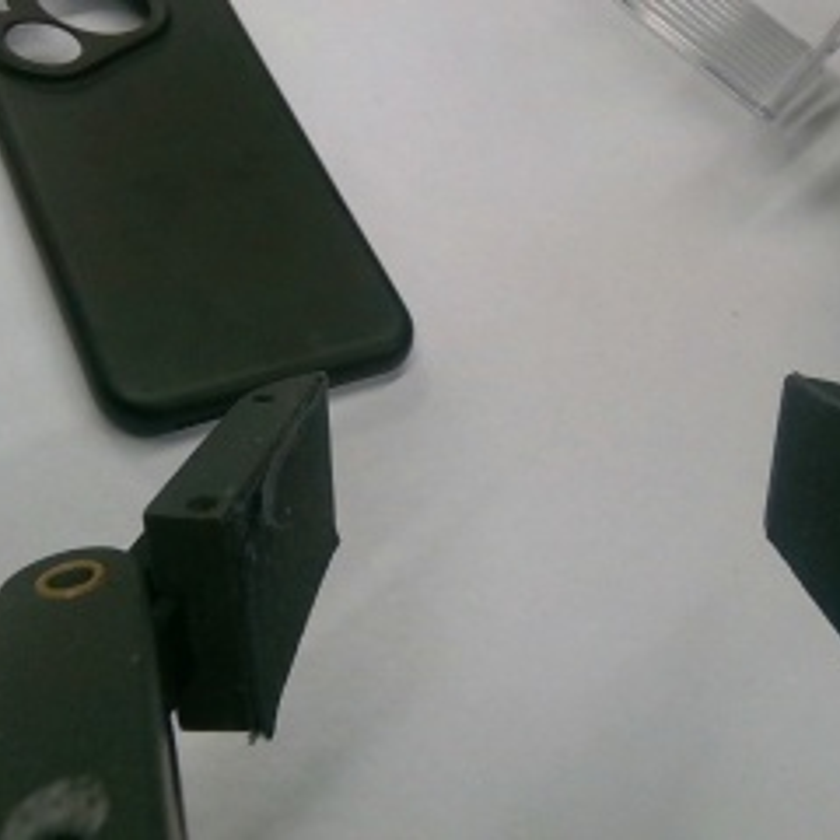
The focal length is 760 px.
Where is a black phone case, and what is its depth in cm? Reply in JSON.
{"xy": [222, 281], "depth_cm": 18.4}
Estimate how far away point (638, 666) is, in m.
0.181
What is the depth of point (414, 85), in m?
0.263
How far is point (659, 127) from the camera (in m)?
0.306
